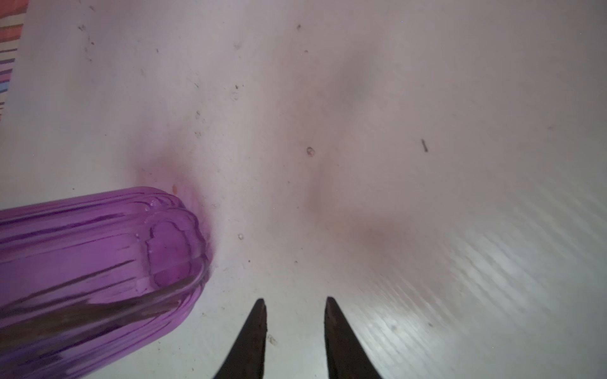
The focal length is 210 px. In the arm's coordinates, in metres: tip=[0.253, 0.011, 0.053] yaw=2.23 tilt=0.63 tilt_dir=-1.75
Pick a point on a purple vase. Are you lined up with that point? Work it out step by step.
Purple vase: at (68, 304)
Spot straight below the gripper: (318, 274)
Gap right in the image ≈ -0.107 m
Gap up in the image ≈ -0.004 m
Image right, in the arm's axes = (cos(yaw), sin(yaw)) = (cos(2.23), sin(2.23)) = (-0.612, 0.790)
Image up, in the arm's axes = (-sin(yaw), cos(yaw)) = (-0.790, -0.612)
Move = gap right × image right + gap up × image up = -0.107 × (-0.612, 0.790) + (-0.004) × (-0.790, -0.612) = (0.069, -0.082) m
Target = tip + move = (0.253, 0.011) + (0.069, -0.082) = (0.322, -0.071) m
Length of the move = √(0.069² + (-0.082)²) = 0.107 m
Lined up (within 0.02 m)? 0.107 ≥ 0.02, so no
